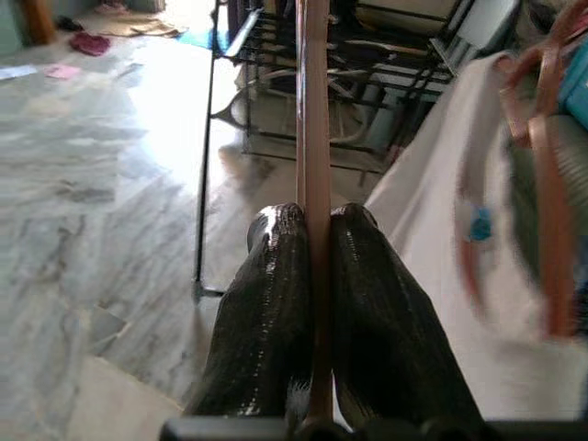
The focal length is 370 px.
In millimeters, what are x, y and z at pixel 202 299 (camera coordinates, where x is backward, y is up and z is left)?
(-948, -207, 229)

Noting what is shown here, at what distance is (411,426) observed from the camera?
61 millimetres

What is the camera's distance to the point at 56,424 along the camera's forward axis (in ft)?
2.372

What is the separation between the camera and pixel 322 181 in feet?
0.301

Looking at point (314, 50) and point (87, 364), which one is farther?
point (87, 364)

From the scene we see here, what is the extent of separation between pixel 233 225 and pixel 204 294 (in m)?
0.279

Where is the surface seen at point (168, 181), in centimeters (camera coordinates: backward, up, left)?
(-124.8, 12.2, 41.5)

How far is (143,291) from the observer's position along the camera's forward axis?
942 millimetres

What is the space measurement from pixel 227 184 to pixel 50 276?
576 mm

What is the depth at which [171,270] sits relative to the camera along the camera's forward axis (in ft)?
3.275

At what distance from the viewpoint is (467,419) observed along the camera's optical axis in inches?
2.43

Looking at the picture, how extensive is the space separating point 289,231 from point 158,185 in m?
1.240

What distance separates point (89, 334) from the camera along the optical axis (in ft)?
2.783

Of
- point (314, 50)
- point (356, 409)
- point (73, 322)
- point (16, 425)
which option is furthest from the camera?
point (73, 322)

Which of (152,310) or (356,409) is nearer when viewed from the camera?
(356,409)

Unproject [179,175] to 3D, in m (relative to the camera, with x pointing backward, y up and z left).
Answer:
(-1.274, 0.143, 0.386)

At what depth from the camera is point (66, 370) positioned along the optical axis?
793 millimetres

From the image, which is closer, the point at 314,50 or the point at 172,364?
the point at 314,50

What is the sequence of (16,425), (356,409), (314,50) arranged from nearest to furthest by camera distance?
(356,409), (314,50), (16,425)

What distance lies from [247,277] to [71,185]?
51.61 inches

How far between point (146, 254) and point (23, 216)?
0.379 meters

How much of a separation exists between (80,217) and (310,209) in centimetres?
117.5

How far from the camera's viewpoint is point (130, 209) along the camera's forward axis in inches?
44.74
